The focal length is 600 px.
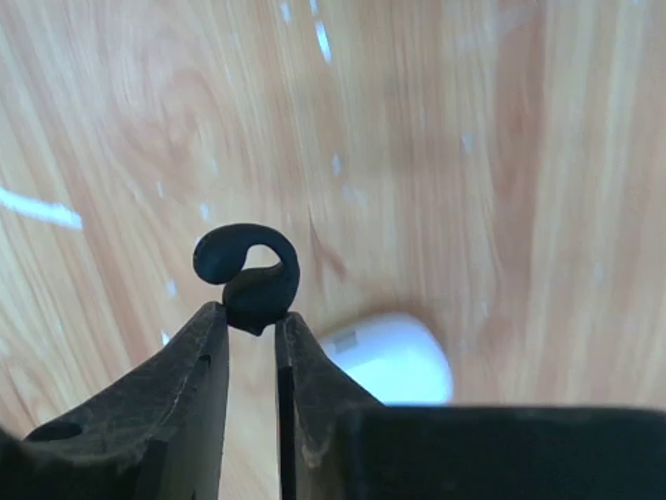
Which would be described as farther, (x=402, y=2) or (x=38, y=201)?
(x=38, y=201)

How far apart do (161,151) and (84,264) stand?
0.053 metres

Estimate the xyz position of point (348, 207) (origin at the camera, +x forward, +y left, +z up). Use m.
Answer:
(0.197, -0.005, 0.014)

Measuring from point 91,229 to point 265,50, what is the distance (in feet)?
0.274

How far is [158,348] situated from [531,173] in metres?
0.147

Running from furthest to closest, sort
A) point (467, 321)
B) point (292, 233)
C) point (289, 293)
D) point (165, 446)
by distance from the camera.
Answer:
point (467, 321), point (292, 233), point (289, 293), point (165, 446)

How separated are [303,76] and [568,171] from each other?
0.090m

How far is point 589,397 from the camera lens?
25.8 centimetres

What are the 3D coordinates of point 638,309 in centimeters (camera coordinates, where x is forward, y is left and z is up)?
(23.2, -11.2, -2.2)

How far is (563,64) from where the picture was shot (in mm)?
176

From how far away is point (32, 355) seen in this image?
22.4cm

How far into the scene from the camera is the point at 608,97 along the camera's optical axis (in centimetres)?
18.2

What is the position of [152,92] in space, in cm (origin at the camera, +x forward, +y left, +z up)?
(16.9, 5.2, 4.6)

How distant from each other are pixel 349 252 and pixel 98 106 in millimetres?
94

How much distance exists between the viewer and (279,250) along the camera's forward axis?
14.0 centimetres

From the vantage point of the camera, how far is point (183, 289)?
0.211 metres

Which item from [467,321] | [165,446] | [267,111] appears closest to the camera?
[165,446]

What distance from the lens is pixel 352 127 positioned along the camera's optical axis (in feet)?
0.594

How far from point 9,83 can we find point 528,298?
0.187 metres

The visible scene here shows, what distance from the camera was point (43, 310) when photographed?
0.694 ft

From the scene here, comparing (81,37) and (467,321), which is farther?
(467,321)

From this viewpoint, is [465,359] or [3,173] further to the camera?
[465,359]

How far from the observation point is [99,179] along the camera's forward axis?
0.183 m
